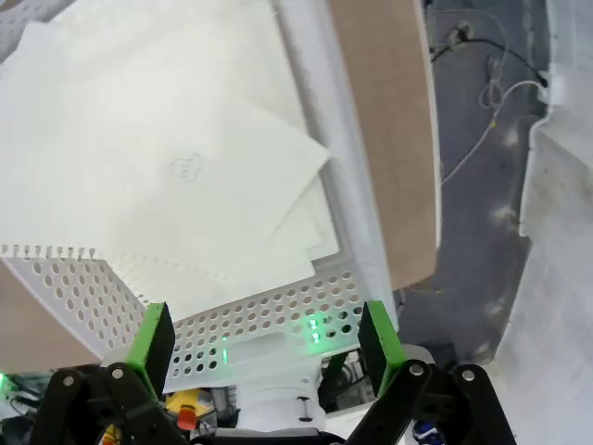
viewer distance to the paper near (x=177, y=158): 0.201 m
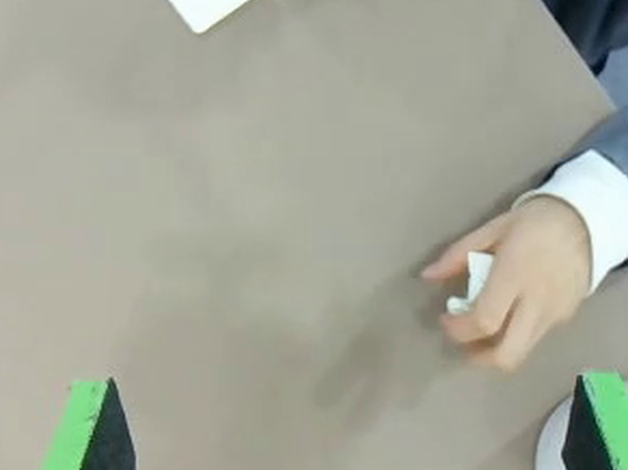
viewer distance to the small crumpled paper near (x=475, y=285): 0.466 m
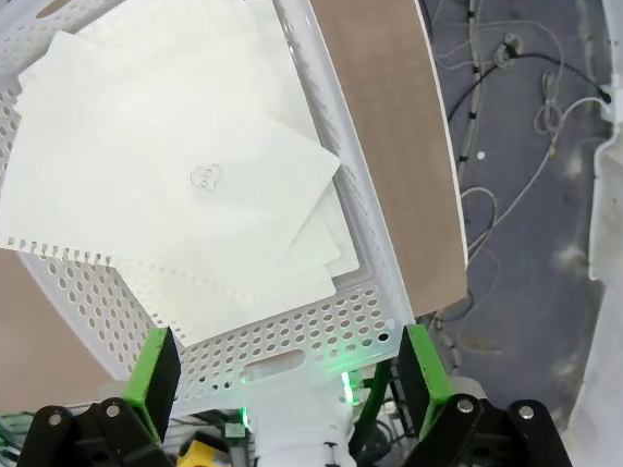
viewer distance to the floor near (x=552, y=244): 1.381 m
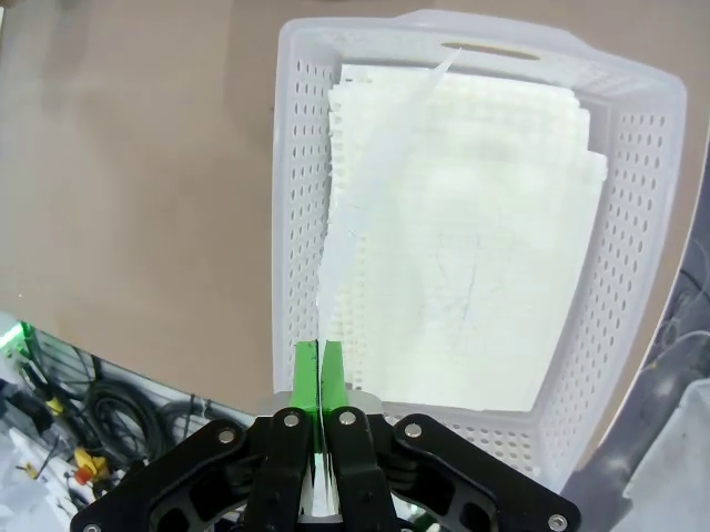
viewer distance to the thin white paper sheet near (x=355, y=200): 0.263 m
